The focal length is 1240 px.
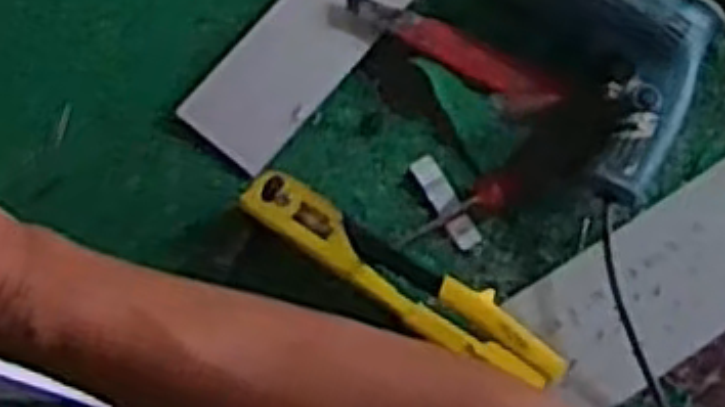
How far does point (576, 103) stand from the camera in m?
0.868

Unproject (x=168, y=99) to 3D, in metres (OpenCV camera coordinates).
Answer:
(-0.139, -0.075, 0.899)

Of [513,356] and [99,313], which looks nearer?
[99,313]

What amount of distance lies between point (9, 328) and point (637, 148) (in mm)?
525

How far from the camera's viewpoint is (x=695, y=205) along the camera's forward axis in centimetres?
86.5

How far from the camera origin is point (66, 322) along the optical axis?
0.435 metres

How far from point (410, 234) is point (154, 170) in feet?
0.610

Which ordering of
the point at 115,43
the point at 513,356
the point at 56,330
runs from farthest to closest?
1. the point at 115,43
2. the point at 513,356
3. the point at 56,330

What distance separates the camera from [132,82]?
900 mm

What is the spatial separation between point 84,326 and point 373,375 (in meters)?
0.104

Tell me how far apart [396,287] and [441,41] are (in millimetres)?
186

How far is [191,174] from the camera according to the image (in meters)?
0.877

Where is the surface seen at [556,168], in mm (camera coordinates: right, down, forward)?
(136, -25, 866)

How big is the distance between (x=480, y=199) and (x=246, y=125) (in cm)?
17.3

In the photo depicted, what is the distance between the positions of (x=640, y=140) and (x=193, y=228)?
1.032 feet

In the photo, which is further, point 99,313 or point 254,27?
point 254,27

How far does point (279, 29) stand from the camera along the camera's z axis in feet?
2.980

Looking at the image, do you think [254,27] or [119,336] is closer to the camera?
[119,336]

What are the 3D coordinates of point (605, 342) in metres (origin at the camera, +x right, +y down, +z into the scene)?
(0.166, 0.095, 0.840)

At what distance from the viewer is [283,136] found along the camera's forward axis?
88.2 cm

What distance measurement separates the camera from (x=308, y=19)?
0.907 meters

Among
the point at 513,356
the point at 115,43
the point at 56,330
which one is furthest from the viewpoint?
the point at 115,43

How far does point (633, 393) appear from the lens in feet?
2.711
